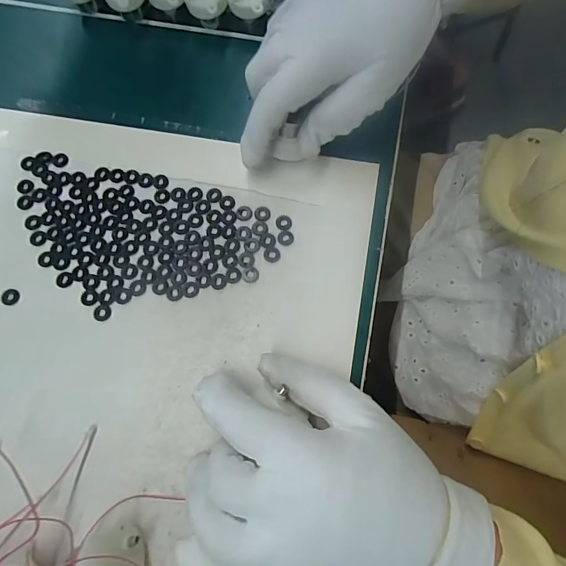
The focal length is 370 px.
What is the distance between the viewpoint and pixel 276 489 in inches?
6.82

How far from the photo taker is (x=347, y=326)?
233mm

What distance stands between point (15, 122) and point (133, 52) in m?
0.10

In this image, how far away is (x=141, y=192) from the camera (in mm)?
267

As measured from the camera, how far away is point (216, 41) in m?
0.30

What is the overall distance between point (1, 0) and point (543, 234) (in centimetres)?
45.0

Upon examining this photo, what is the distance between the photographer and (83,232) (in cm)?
26.3

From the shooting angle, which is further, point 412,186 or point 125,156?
point 412,186

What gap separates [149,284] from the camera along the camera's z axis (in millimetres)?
251

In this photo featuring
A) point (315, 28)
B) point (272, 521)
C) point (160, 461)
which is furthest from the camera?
point (160, 461)

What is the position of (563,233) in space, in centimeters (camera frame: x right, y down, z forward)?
(16.3, -2.9, 20.2)

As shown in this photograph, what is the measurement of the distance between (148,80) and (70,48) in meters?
0.07

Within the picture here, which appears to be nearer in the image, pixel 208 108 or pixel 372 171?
pixel 372 171

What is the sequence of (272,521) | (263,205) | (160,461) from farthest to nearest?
(263,205) → (160,461) → (272,521)

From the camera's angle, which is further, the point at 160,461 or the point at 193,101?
the point at 193,101

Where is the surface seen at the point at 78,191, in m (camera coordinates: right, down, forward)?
(-0.141, -0.064, 0.270)

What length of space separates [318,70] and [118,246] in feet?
0.56

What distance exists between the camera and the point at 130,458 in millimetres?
226

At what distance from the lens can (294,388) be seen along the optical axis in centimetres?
20.3

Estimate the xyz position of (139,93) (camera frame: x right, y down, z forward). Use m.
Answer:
(-0.109, -0.146, 0.292)

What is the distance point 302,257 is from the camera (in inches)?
9.68

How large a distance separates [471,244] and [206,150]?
0.801ft

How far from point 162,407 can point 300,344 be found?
90 millimetres
